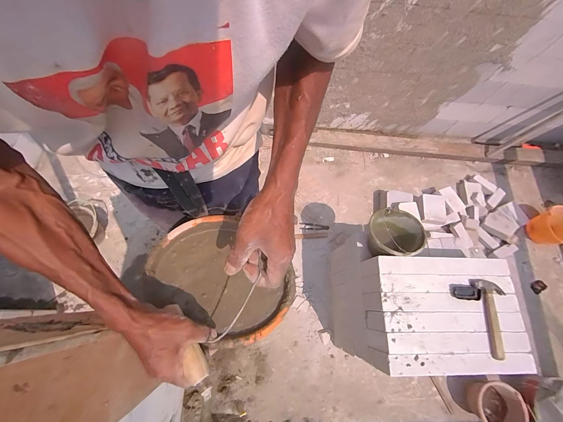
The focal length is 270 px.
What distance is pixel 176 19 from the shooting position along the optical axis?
0.566ft

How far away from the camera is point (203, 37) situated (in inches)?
7.59

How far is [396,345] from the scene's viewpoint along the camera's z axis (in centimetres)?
100.1

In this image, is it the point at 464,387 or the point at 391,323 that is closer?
the point at 391,323

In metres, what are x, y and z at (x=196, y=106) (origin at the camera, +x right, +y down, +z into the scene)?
(-0.080, -0.099, 0.253)

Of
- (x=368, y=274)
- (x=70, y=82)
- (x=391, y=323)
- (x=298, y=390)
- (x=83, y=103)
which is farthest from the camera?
(x=298, y=390)

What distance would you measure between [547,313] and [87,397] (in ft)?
8.43

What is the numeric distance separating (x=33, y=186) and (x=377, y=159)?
85.20 inches

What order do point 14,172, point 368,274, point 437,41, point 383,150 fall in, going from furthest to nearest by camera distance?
1. point 383,150
2. point 437,41
3. point 368,274
4. point 14,172

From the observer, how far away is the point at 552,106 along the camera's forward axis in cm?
183.8

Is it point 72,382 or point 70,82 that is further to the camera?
point 72,382

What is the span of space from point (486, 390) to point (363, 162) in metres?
1.64

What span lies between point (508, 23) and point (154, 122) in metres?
1.95

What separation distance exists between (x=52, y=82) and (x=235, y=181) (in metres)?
0.32

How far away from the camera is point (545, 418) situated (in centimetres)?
139.3

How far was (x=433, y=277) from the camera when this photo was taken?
1.10 meters

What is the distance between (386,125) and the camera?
213.8 cm

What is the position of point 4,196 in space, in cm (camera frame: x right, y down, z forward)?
(-30.4, -1.6, 29.3)

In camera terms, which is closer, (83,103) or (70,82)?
(70,82)

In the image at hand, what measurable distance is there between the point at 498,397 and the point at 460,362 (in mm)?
904

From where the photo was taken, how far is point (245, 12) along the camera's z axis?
183 millimetres

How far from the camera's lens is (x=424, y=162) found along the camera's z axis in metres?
2.15

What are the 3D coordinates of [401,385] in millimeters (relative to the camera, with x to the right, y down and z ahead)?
(741, 1079, 1648)
